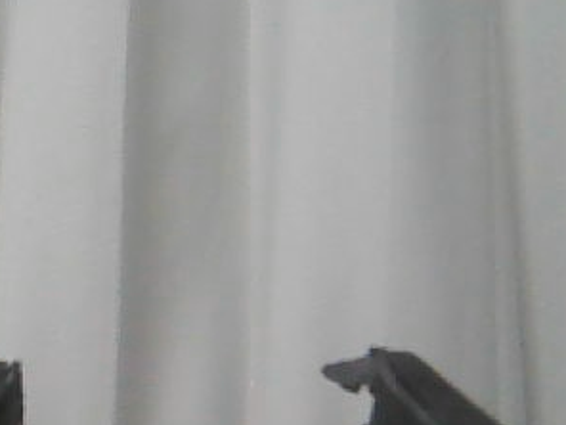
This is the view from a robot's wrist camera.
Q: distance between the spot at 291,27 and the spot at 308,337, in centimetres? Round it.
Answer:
21 cm
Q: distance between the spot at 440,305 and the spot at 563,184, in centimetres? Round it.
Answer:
13 cm
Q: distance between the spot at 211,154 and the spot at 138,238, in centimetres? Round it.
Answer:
8 cm
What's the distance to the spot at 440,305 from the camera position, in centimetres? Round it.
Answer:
65 cm
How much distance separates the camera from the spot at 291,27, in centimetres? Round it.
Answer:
64 cm
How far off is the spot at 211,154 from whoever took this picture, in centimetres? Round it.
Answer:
65 cm
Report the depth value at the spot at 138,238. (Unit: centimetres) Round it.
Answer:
63 cm
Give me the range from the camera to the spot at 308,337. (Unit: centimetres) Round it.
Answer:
65 cm
